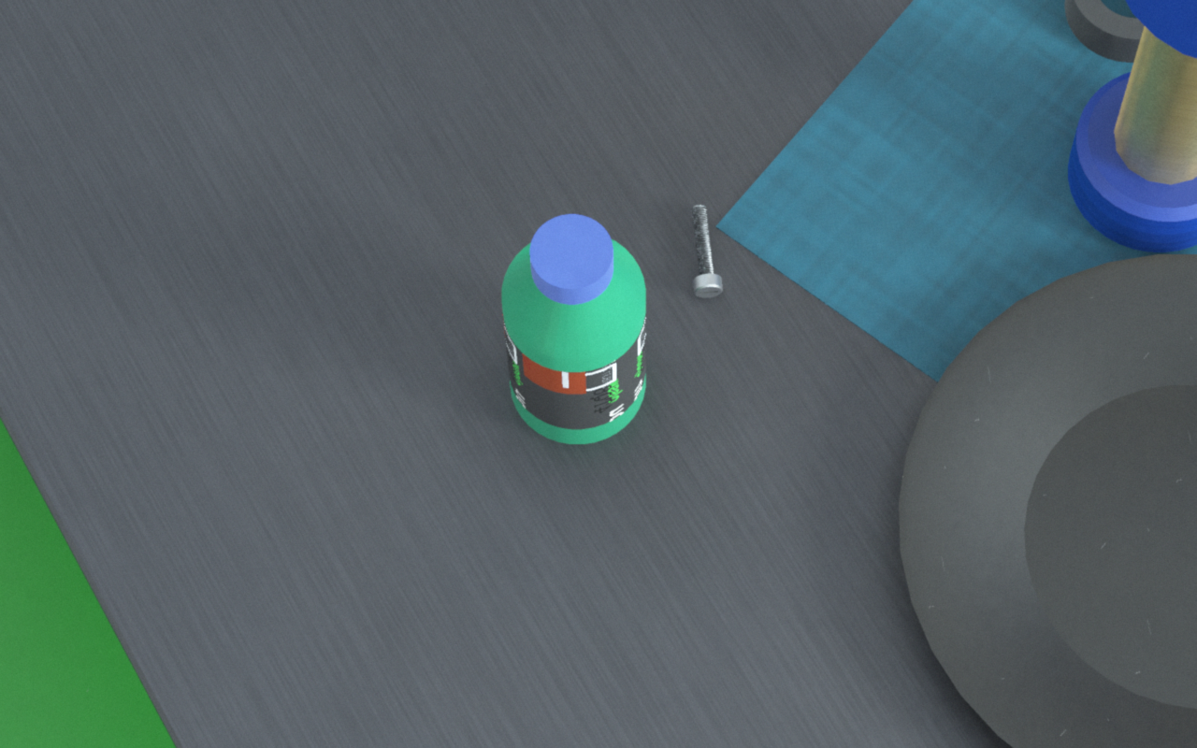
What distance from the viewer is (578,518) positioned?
1.18m

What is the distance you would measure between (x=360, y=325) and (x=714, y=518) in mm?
162

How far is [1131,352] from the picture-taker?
3.933ft

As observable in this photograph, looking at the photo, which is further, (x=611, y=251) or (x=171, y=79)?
(x=171, y=79)

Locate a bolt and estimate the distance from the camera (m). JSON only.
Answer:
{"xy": [706, 277], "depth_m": 1.213}

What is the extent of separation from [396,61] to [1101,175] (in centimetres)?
29.2

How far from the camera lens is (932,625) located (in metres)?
1.14

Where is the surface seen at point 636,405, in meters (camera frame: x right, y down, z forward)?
(0.015, 0.012, 1.195)

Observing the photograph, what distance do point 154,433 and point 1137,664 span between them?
1.274ft

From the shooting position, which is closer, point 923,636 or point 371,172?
point 923,636

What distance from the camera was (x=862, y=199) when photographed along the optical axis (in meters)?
1.24

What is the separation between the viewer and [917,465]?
117.0cm

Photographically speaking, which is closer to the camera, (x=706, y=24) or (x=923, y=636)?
(x=923, y=636)

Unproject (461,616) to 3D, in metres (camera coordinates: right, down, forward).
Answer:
(-0.052, 0.092, 1.168)

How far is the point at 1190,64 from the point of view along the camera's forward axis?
111.7cm

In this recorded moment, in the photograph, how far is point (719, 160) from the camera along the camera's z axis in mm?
1247

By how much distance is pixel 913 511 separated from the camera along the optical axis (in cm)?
116.2

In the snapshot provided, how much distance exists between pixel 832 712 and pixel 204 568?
0.25 meters
